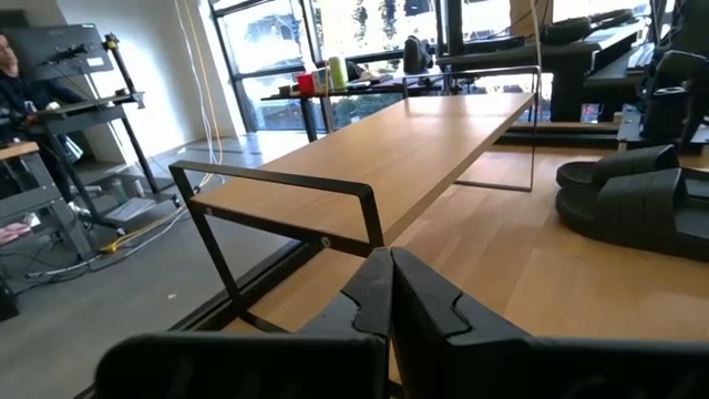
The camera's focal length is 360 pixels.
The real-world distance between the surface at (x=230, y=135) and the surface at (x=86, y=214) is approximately 1.8 metres.
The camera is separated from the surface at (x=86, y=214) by 3.0 metres.
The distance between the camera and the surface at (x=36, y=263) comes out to 2.6 metres.
